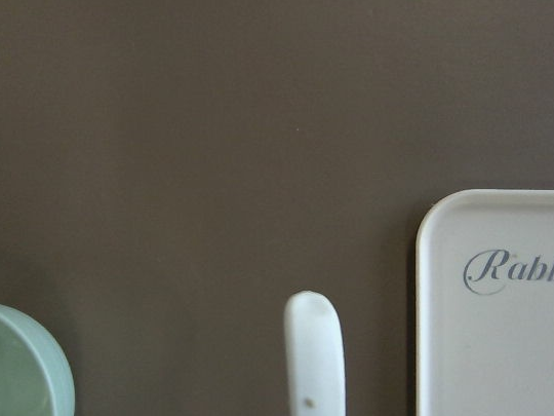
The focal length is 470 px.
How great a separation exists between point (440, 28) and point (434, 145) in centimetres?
7.4

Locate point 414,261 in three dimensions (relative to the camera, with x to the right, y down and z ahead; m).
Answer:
(0.085, 0.033, 0.295)

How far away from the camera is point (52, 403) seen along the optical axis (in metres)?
0.277

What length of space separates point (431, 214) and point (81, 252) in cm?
23.2

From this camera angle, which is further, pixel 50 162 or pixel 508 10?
pixel 50 162

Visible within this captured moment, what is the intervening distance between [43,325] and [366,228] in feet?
0.755

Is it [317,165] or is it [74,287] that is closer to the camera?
[317,165]

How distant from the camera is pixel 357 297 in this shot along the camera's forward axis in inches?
11.77

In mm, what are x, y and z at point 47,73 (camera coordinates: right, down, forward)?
(-163, -96, 334)

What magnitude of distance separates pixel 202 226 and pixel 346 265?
9.7 cm

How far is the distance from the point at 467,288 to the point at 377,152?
9.9 cm

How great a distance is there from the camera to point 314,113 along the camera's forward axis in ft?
1.005

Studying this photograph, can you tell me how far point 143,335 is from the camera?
0.319m

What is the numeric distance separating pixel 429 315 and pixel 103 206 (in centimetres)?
22.4

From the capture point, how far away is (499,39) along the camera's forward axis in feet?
0.955

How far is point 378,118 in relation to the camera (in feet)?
0.986

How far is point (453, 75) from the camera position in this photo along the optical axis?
29.4 cm

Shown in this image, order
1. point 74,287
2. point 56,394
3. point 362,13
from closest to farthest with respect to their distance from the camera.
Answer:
point 56,394 < point 362,13 < point 74,287

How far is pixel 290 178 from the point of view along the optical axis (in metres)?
0.307

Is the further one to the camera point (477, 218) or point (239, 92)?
point (239, 92)

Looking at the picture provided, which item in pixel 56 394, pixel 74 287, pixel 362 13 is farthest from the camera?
pixel 74 287

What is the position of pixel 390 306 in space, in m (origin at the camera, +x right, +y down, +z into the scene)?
(0.070, 0.061, 0.296)

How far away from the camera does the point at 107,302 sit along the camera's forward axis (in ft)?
1.059
